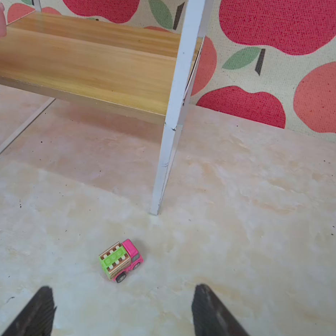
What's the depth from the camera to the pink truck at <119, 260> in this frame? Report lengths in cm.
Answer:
Roughly 26.2 cm from the viewpoint.
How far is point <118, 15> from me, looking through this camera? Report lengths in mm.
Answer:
Approximately 486 mm.
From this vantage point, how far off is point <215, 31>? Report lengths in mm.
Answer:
Roughly 471 mm from the viewpoint.
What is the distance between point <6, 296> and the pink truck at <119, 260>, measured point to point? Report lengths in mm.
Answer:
Roughly 132 mm in a straight line.
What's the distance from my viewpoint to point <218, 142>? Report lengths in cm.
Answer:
Depth: 47.3 cm.
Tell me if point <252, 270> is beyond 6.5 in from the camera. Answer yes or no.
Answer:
Yes
